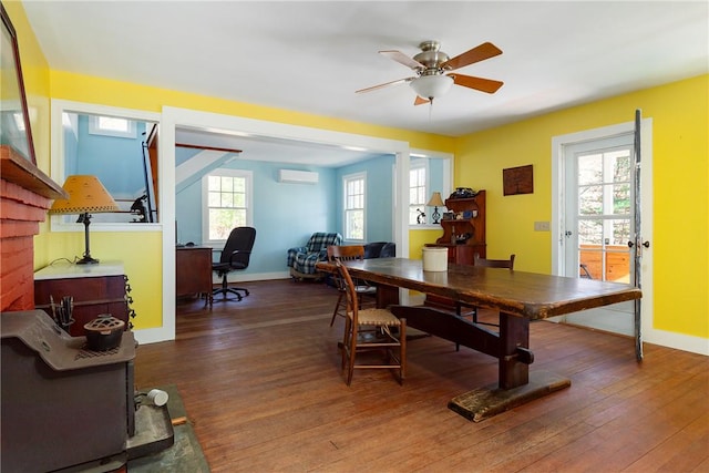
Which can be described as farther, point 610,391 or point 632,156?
point 632,156

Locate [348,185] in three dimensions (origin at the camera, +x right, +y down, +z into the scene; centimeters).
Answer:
(-13, -108, 797)

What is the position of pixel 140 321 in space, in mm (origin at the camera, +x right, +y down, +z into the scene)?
(-1956, 778, 3422)

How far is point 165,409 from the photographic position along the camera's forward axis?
1864 millimetres

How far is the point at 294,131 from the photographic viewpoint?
4219 millimetres

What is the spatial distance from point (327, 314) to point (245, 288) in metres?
2.39

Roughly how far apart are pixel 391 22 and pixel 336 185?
19.5 ft

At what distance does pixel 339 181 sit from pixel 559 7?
6.17 meters

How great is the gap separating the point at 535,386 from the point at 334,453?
137 centimetres

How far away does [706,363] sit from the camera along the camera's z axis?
9.36 feet

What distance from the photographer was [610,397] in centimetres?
229

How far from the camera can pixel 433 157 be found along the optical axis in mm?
5574

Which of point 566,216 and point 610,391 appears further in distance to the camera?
point 566,216

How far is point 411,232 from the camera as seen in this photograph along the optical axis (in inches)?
204

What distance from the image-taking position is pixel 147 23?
7.96ft

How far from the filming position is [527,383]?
236cm

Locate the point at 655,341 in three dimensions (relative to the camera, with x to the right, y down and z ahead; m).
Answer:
(2.72, 0.95, 3.39)

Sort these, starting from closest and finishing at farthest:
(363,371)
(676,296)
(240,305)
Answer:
(363,371) → (676,296) → (240,305)

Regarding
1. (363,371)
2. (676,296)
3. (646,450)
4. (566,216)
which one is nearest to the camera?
(646,450)

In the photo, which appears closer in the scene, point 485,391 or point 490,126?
point 485,391

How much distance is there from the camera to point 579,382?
8.21 feet

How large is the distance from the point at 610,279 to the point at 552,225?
81cm

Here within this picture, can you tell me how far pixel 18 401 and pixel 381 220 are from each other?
238 inches
